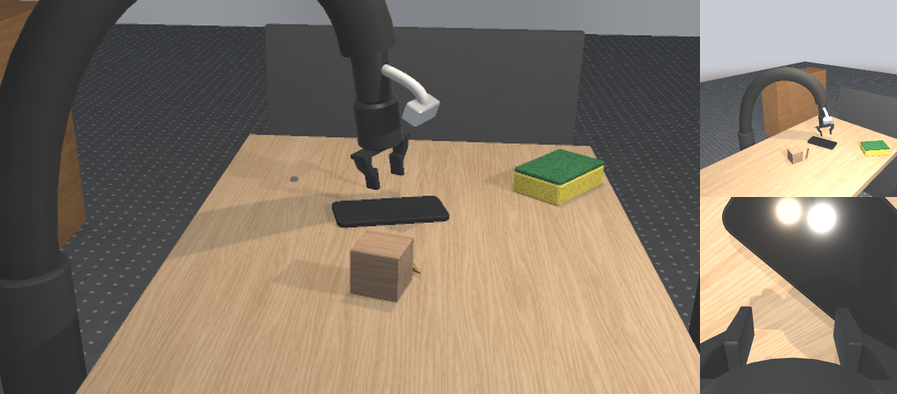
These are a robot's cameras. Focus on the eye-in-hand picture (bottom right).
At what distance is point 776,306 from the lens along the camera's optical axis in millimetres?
142

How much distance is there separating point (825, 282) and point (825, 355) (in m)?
0.061

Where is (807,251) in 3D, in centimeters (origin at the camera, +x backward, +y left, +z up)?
(-11.8, -0.5, 2.5)

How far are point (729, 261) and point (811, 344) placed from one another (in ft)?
0.266

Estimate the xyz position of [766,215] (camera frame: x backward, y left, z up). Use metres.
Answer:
(-0.113, 0.018, 0.044)

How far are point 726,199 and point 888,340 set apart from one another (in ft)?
0.437

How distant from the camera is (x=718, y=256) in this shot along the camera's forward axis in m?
0.133

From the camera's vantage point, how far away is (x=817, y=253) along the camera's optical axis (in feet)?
0.388

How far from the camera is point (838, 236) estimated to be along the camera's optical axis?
11.4 cm

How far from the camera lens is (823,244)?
0.116 metres

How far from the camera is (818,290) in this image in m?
0.127

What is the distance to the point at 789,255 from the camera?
12.0 centimetres

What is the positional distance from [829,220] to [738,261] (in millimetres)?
62

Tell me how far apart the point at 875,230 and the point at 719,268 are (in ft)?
0.321

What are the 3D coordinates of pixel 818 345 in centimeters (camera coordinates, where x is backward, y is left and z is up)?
(-15.1, -1.5, -3.6)

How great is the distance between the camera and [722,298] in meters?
0.144

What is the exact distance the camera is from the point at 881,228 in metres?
0.110
